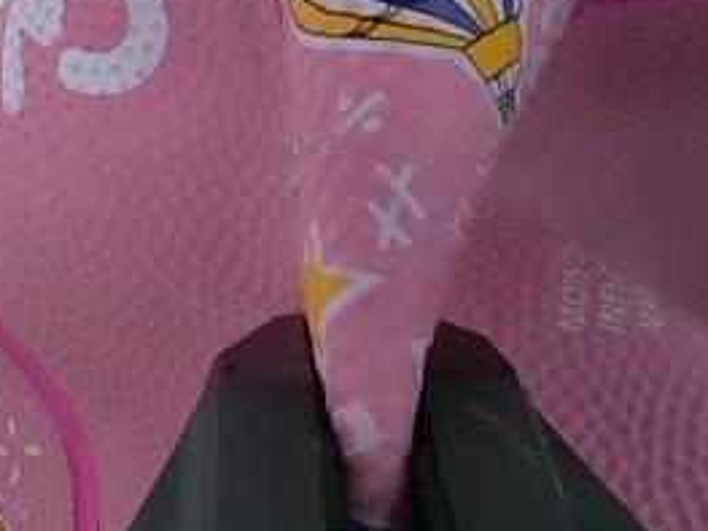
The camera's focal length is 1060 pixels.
(1) For my depth test, please say which of the ball seen at (458,106) and the spot at (44,292) is the farther object.
Solution: It would be the spot at (44,292).
(2) From where this photo was taken, how far away is the spot at (192,66)?
Solution: Depth: 4.3 inches.
(3) Identify whichever of the spot at (20,52) and the spot at (394,311) lies farther from the camera.
Solution: The spot at (20,52), by depth.
(4) Tell me how far into the scene the spot at (192,216) sits, measured from the camera.
Solution: It's roughly 4.4 inches from the lens.
(5) What is the depth value of the spot at (464,9)?
Solution: 3.1 inches from the camera.
(6) Let me know the depth of the spot at (636,494).
Solution: It's about 4.3 inches away.
